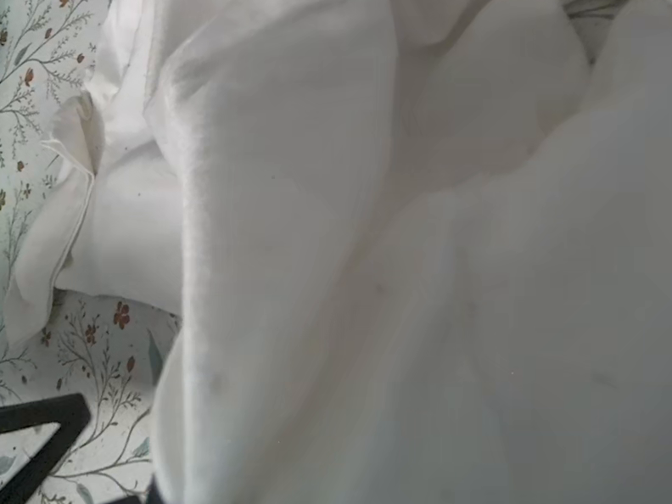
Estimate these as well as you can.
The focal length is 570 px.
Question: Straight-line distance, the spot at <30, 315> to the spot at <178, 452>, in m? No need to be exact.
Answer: 0.39 meters

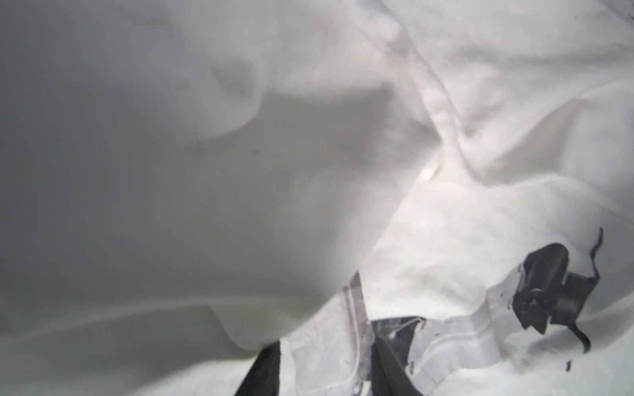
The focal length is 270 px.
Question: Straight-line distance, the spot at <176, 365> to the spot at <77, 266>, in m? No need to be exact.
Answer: 0.04 meters

